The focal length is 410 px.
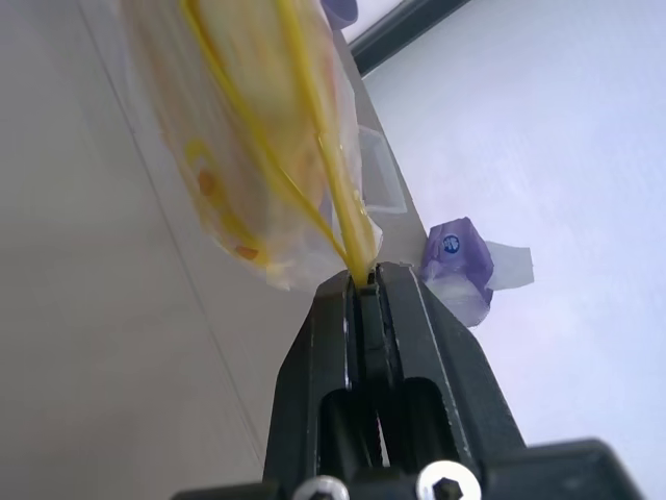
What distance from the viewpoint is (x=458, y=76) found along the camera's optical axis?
31.37 inches

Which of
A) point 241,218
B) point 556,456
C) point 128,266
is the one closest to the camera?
point 556,456

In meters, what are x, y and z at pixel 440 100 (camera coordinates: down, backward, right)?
(-0.296, -0.817, 0.227)

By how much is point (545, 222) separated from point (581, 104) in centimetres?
20.5

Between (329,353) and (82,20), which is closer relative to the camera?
(329,353)

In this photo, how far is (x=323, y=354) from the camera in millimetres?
66

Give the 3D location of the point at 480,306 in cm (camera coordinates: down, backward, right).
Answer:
(7.8, -55.5, 20.7)

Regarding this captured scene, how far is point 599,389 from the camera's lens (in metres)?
0.691

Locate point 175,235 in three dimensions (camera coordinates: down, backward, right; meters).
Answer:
(-0.009, -0.268, -0.099)

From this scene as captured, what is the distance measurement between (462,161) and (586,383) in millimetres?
455

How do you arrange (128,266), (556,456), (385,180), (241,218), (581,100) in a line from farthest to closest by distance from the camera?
(581,100)
(385,180)
(128,266)
(241,218)
(556,456)

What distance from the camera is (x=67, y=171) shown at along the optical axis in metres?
0.225

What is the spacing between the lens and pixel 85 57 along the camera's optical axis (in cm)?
25.6

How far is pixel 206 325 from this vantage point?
0.266m

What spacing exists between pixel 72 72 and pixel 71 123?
1.42 inches

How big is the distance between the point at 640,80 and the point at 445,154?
32.3 cm

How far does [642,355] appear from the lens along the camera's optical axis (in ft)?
2.144

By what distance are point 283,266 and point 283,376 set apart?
0.061m

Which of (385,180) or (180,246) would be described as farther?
(385,180)

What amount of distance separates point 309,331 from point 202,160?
0.068 m

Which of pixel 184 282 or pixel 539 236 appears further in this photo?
pixel 539 236

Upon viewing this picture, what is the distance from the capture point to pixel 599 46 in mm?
672

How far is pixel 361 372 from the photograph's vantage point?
66 millimetres
